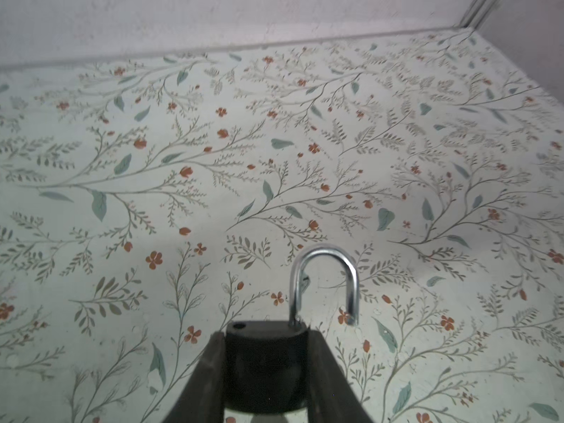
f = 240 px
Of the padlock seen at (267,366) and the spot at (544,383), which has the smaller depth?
the padlock seen at (267,366)
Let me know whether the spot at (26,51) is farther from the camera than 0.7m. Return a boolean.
false
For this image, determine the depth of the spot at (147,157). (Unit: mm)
288mm
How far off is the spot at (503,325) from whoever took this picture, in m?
0.256m
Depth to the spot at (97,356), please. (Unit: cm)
19.3cm
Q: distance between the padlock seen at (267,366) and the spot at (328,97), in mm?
382mm
